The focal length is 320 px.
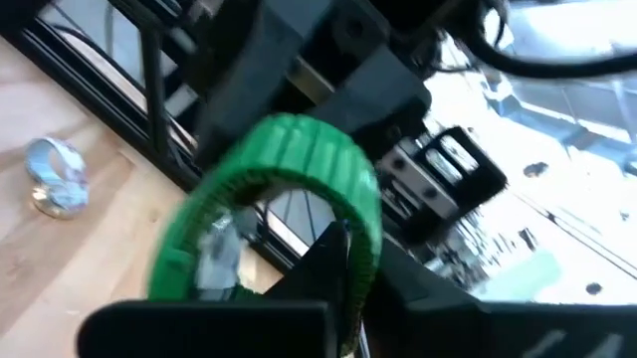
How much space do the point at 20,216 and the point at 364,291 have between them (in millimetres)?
323

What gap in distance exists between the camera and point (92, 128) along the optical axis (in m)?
0.410

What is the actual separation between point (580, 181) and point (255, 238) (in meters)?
3.686

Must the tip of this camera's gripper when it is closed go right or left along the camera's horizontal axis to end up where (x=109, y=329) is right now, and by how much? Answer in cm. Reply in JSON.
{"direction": "left", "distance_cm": 3.4}

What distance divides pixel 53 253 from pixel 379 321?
0.311 metres

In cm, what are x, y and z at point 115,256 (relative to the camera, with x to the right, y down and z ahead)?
(-20.3, 7.5, 32.0)

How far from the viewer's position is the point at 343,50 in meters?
0.122

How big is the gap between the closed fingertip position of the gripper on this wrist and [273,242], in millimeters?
516

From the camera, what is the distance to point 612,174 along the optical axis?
3.039 meters

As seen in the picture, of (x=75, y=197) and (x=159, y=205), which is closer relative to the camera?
(x=75, y=197)

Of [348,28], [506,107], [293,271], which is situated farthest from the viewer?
[506,107]

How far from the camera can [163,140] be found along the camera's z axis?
46.7cm

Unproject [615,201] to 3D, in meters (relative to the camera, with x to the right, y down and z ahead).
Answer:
(2.780, 0.190, 2.998)

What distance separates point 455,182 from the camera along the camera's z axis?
0.470 feet

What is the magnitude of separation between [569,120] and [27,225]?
4.090 meters

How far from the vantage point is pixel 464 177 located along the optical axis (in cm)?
14.2

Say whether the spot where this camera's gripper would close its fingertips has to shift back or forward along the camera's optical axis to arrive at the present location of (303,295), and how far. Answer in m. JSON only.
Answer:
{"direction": "back", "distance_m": 0.049}

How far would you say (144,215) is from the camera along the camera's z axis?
0.391m

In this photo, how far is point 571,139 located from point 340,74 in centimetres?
398.0

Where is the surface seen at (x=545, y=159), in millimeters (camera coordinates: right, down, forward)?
(2284, -216, 3222)

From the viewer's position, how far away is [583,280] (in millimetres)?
2943

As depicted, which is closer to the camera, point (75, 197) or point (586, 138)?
point (75, 197)

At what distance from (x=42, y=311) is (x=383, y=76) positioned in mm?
291

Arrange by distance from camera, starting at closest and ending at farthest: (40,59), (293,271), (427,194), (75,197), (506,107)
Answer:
(293,271) → (427,194) → (75,197) → (40,59) → (506,107)

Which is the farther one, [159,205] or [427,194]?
[159,205]

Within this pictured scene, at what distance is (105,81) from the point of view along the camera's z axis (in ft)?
1.552

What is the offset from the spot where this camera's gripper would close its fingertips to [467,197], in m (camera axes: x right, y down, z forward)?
(0.054, -0.011, 0.032)
